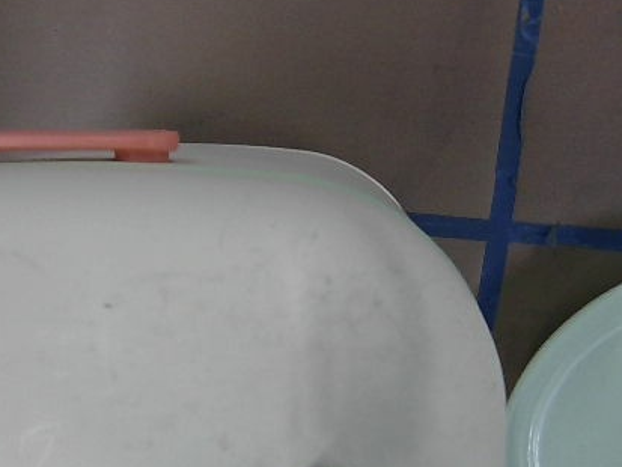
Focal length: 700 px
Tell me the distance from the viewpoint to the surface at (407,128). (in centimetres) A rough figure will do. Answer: 31 cm
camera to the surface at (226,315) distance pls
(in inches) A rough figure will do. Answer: 6 in
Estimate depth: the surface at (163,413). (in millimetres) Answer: 145 mm
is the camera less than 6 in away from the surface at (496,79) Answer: no
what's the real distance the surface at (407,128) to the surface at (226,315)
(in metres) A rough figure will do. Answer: 0.19 m
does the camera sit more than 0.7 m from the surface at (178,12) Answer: no
